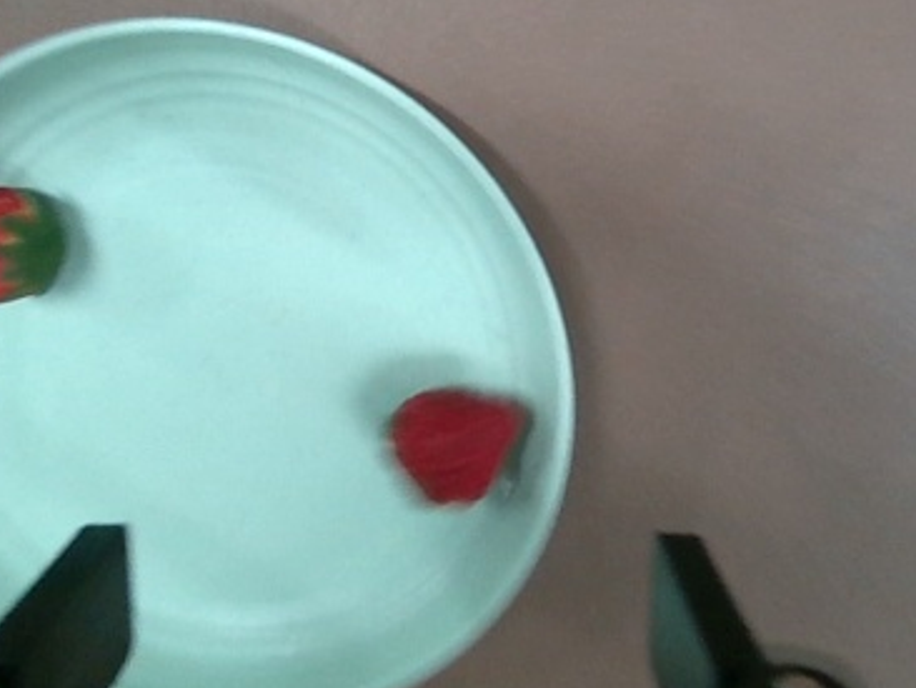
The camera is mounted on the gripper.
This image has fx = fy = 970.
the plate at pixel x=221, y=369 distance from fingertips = 128 mm.
